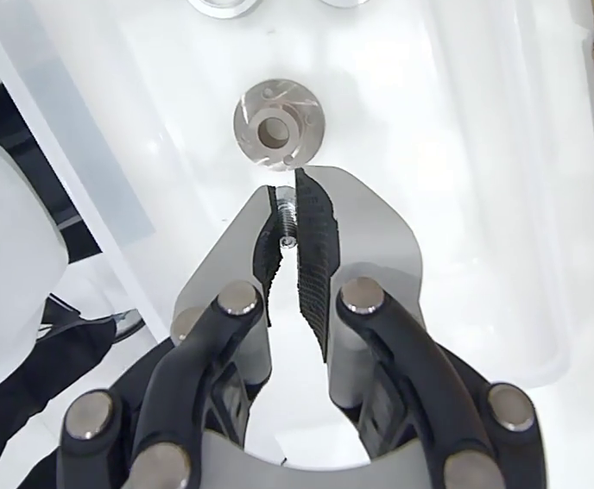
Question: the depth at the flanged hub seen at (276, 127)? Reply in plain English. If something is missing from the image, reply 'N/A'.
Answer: Maybe 23.6cm.

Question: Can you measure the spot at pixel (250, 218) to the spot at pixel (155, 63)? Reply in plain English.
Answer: That's roughly 18.3cm.

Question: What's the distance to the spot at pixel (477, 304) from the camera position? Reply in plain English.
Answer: I'd say 29.8cm.

